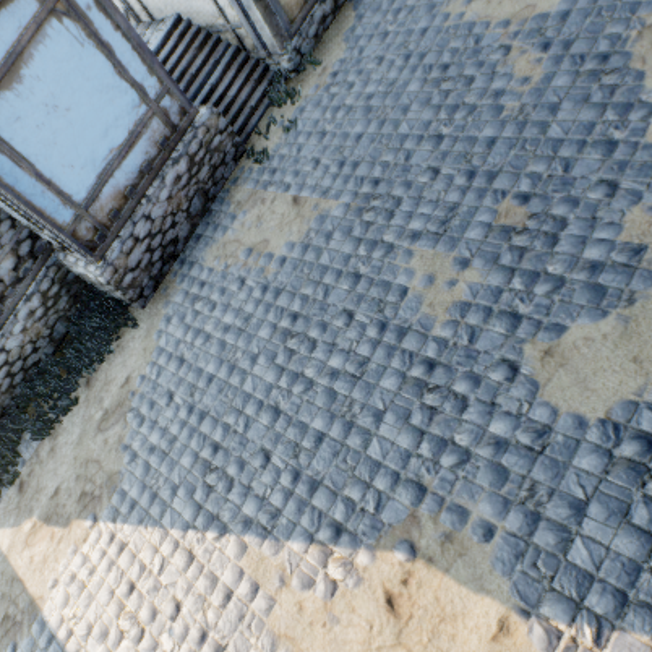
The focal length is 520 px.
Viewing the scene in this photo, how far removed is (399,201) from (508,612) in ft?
16.0

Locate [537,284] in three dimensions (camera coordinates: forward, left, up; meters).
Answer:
(5.71, -2.11, 0.38)

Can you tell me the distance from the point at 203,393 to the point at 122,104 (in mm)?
4425

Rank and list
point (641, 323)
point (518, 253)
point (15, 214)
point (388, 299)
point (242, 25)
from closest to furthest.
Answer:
1. point (641, 323)
2. point (518, 253)
3. point (388, 299)
4. point (15, 214)
5. point (242, 25)

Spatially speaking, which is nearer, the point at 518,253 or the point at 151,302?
the point at 518,253

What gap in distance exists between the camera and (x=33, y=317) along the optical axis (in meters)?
8.56

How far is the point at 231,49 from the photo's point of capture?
9804 mm

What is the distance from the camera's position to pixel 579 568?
429 centimetres

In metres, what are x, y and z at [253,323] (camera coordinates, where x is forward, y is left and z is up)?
(7.19, 1.04, 0.01)

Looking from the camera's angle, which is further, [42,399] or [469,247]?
[42,399]

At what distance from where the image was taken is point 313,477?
5.64m

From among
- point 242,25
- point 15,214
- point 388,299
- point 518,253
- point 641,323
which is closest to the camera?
point 641,323

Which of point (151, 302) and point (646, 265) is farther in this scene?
point (151, 302)

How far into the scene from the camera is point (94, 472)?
7.12 meters

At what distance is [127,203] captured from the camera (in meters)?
8.05

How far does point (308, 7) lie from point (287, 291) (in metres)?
5.58

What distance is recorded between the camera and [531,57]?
7.34 meters

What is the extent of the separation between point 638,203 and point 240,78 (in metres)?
6.87

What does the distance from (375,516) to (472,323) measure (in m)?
2.27

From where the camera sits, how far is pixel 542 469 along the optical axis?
478 centimetres

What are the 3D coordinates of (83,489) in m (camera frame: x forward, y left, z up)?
(7.05, 3.59, -2.41)

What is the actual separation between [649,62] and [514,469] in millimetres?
4795

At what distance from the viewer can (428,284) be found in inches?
247
